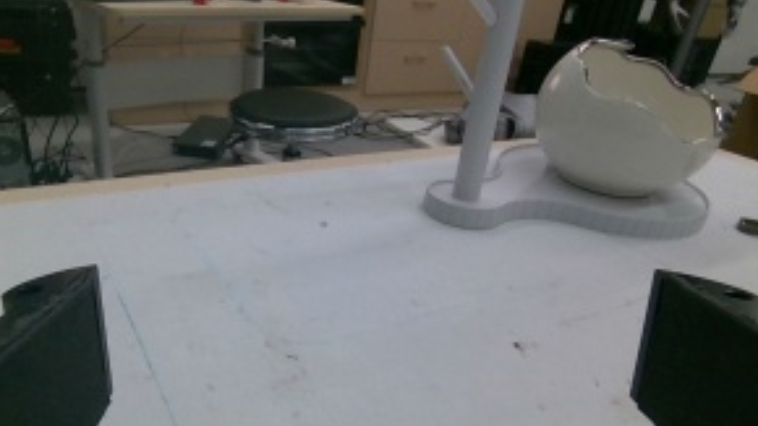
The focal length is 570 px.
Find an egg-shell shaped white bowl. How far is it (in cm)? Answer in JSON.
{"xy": [626, 124], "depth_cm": 39.5}
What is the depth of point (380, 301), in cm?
31.2
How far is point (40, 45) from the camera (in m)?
2.26
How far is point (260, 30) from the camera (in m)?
1.95
